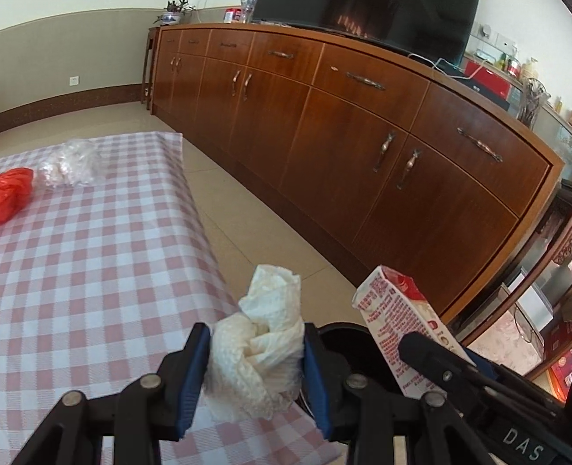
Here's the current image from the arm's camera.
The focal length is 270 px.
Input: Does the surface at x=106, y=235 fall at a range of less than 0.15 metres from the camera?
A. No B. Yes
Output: A
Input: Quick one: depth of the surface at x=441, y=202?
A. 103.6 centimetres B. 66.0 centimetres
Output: B
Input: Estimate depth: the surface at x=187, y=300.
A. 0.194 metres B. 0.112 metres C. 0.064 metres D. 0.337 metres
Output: A
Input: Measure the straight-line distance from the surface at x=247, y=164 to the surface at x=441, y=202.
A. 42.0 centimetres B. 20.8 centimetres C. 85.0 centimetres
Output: C
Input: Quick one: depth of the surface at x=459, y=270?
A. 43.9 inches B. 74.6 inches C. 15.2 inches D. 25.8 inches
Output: D
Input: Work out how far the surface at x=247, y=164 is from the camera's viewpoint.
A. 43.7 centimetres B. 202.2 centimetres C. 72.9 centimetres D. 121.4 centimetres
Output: D
